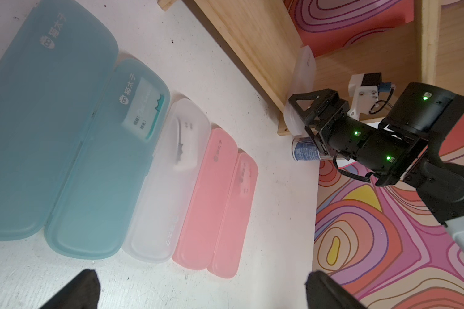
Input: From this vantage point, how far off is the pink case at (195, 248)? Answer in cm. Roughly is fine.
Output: 31 centimeters
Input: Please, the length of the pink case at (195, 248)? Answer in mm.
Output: 216 millimeters
